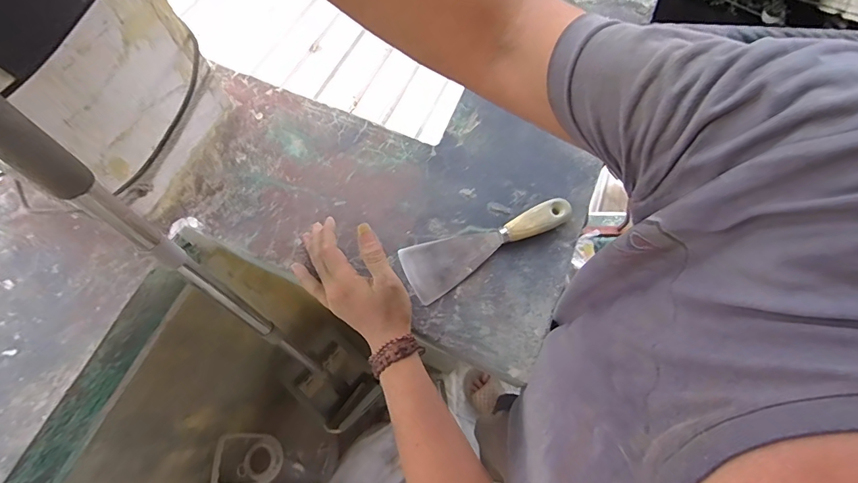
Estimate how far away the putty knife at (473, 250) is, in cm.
48.5
